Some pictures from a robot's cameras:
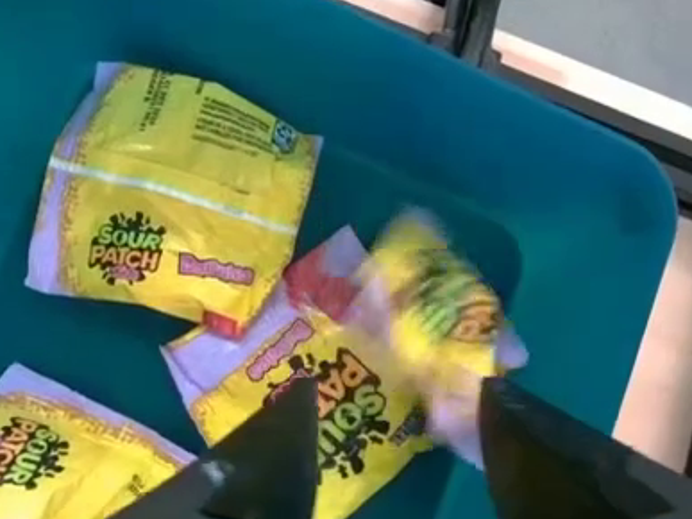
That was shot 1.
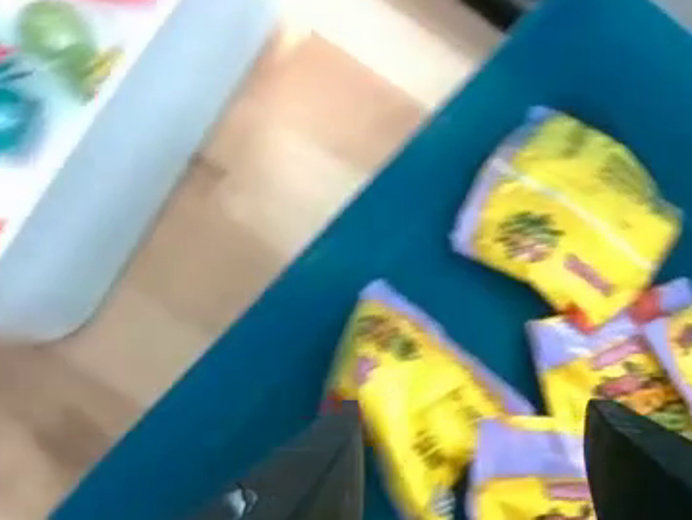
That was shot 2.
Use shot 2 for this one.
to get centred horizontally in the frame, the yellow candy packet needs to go left.
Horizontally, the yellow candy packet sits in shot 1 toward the left.
